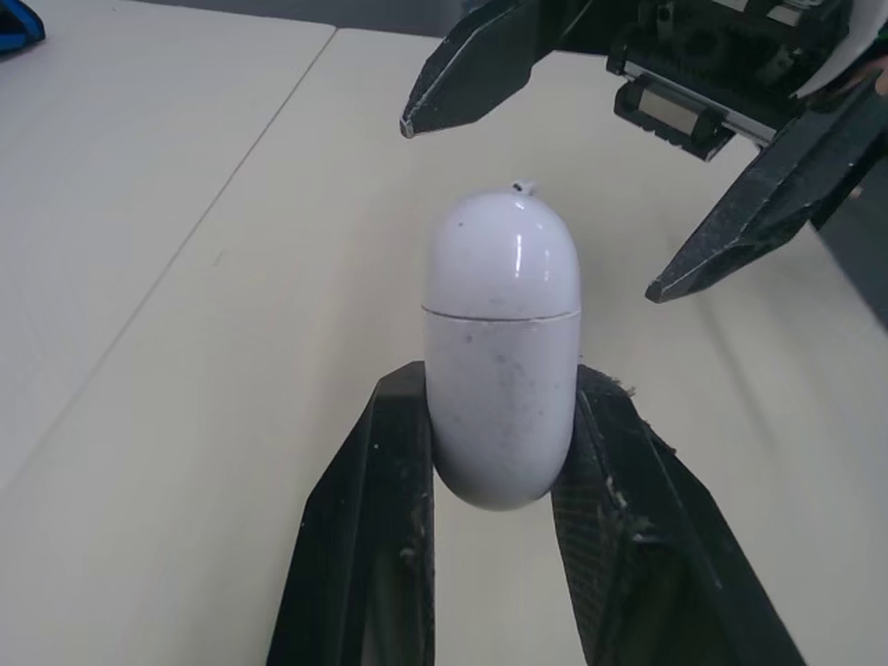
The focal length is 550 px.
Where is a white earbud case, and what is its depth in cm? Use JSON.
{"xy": [500, 347], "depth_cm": 6.6}
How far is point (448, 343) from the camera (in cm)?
7.0
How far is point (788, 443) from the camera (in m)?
0.233
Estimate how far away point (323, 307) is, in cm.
27.2
